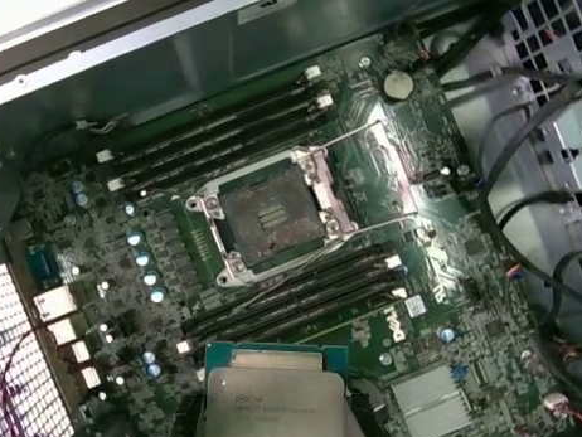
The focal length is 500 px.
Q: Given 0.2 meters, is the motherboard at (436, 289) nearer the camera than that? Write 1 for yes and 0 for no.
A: 0
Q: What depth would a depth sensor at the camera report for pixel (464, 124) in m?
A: 0.371 meters
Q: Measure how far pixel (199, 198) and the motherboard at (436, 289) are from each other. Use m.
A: 0.175 meters
